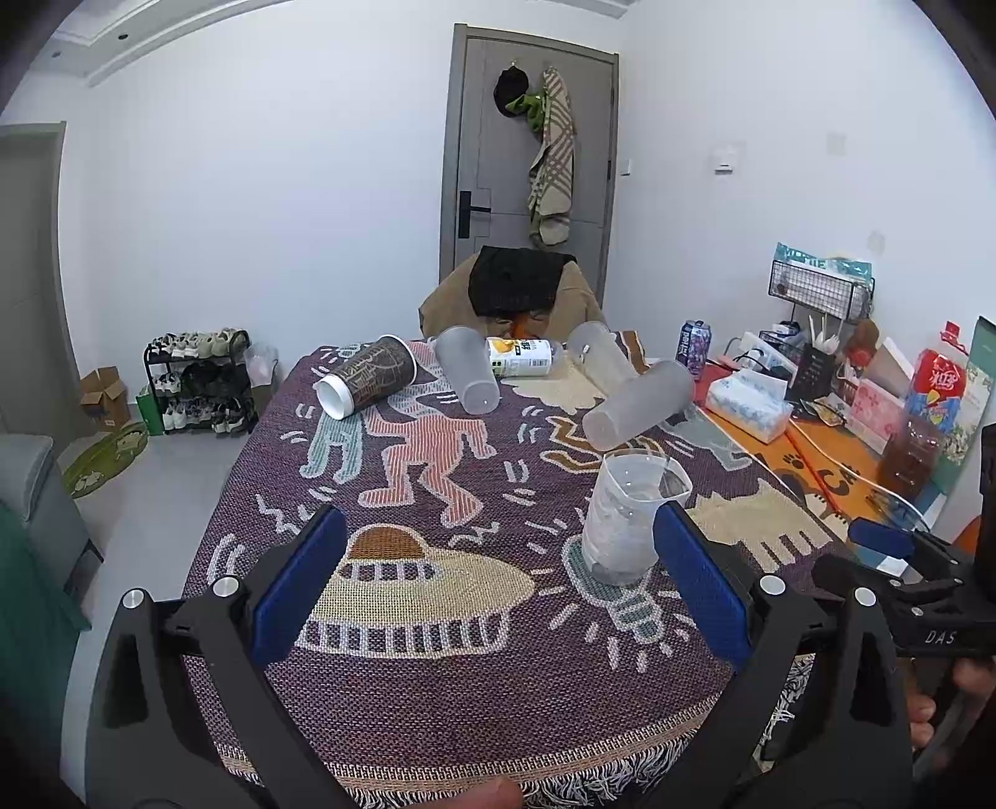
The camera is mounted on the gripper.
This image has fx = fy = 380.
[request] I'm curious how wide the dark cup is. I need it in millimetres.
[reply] approx. 76 mm
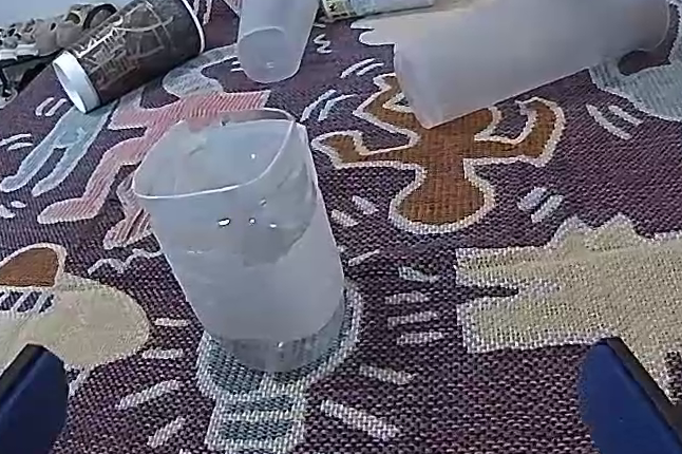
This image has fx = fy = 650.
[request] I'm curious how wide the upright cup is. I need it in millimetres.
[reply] approx. 65 mm
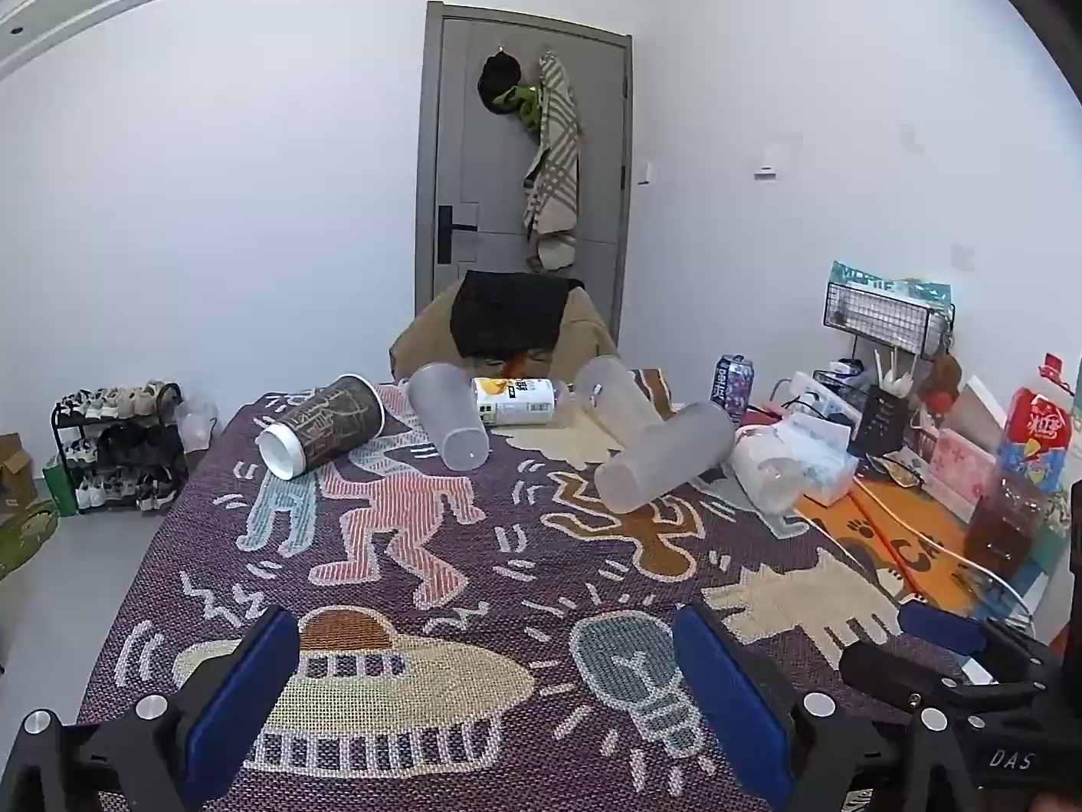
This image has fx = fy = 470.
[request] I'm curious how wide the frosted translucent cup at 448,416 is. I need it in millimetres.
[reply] approx. 70 mm
